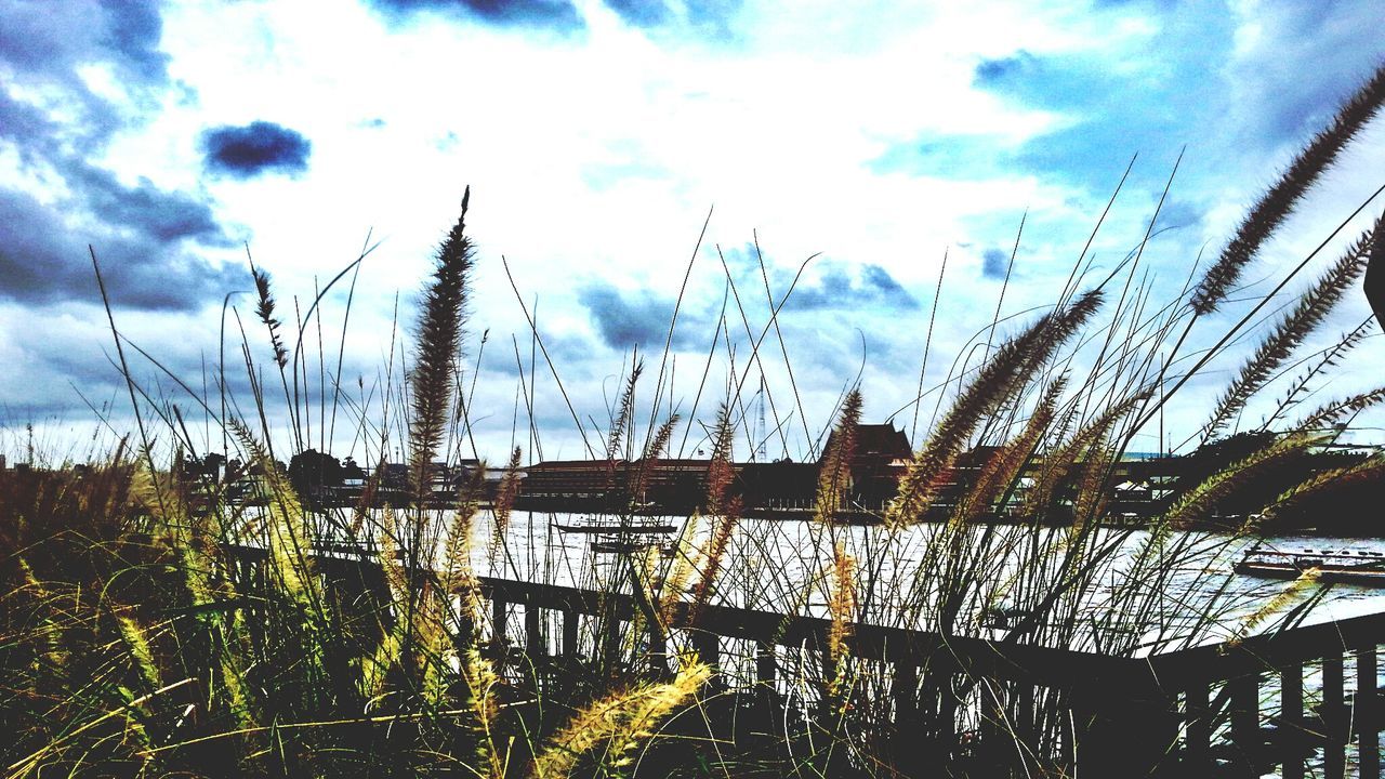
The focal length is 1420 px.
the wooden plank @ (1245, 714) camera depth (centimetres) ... 305.5
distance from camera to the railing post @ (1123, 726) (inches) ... 110.6
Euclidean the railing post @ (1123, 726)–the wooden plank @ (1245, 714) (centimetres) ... 41.8
